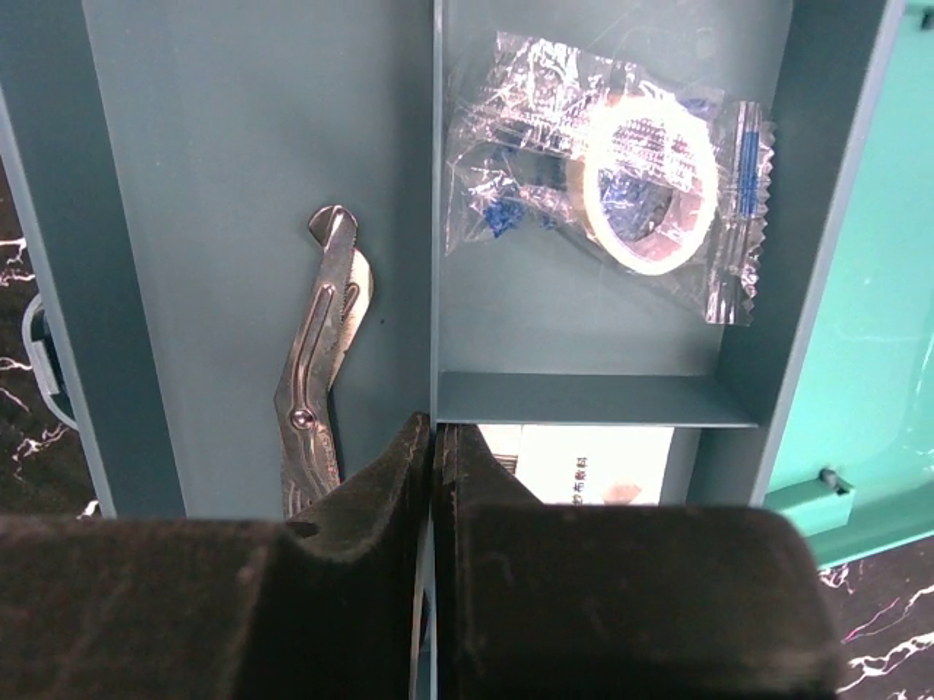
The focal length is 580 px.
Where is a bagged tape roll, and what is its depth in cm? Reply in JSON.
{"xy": [644, 142], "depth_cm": 10.8}
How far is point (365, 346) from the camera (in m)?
0.141
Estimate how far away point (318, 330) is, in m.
0.136
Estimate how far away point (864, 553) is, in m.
0.222
